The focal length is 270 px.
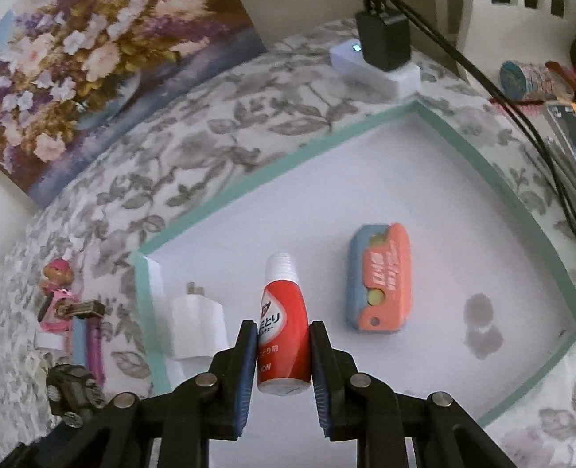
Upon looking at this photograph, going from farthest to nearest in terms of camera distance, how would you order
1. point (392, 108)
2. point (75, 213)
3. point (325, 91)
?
point (75, 213), point (325, 91), point (392, 108)

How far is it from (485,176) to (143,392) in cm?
35.0

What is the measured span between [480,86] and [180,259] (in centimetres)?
40.8

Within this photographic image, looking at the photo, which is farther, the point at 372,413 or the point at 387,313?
the point at 387,313

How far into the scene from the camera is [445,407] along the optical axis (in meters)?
0.060

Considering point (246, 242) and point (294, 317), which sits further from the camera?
point (246, 242)

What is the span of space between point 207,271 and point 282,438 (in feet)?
0.487

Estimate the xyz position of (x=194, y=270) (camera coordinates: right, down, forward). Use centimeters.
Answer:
(-8.3, 3.1, 23.1)

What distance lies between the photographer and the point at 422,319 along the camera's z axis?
15.9 cm

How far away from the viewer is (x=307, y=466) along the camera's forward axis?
0.134 meters

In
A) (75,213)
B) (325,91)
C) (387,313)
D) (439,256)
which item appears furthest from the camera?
(75,213)

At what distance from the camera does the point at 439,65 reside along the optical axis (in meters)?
0.273

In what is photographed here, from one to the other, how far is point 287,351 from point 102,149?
532 millimetres

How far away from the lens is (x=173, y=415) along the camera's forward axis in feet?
0.189

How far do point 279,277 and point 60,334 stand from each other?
309 millimetres

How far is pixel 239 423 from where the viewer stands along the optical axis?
6.4 centimetres

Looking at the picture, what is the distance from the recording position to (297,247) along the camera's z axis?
210 mm

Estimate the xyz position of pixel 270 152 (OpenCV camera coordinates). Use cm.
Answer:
(-1.8, -8.5, 27.3)

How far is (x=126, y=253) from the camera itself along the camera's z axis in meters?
0.276

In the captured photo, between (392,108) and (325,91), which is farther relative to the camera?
(325,91)

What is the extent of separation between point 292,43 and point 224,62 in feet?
0.389

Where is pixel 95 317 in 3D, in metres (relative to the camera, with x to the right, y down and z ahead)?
(-0.218, 0.090, 0.242)

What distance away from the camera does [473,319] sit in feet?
0.484
